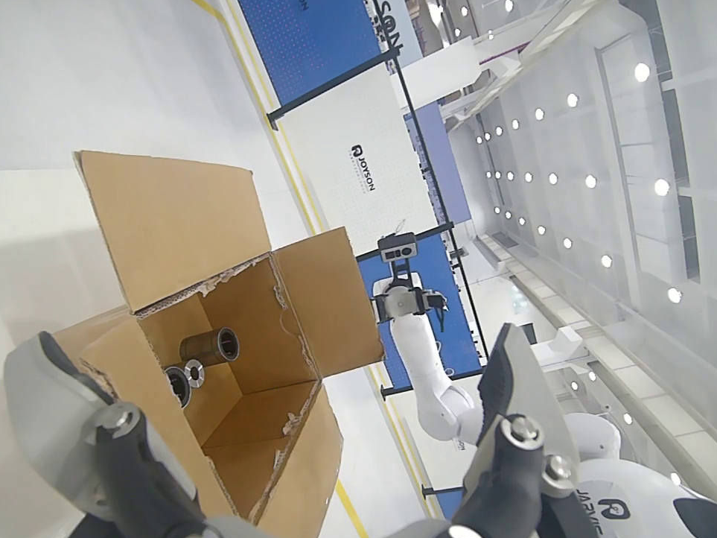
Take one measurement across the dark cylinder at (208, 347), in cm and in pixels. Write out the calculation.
True size: about 8.5 cm
Opposite edges: (179, 354), (237, 342)
Size in pixels = sqrt((237 - 179)^2 + (354 - 342)^2) = 59 px
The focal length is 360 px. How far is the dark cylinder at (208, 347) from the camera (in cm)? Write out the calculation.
Distance from the camera = focal length * true size / size in pixels = 360 * 8.5 / 59 = 51.9 cm
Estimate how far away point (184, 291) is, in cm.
34.0
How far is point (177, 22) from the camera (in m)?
2.040
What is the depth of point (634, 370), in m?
5.566
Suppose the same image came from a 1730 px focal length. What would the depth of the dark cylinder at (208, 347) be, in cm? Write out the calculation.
Distance from the camera = focal length * true size / size in pixels = 1730 * 8.5 / 59 = 249.2 cm
